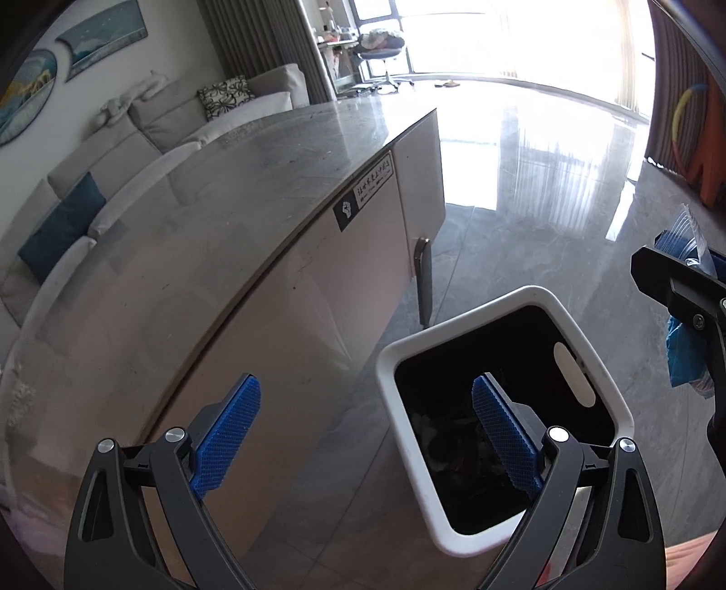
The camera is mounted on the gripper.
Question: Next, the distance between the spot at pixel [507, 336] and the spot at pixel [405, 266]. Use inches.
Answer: 7.5

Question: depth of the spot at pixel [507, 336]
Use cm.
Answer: 27.2

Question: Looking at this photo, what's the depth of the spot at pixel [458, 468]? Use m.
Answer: 0.342

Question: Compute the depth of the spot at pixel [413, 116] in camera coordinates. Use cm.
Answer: 31.6

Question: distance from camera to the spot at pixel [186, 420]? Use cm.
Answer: 14.5

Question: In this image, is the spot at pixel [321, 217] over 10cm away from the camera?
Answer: yes

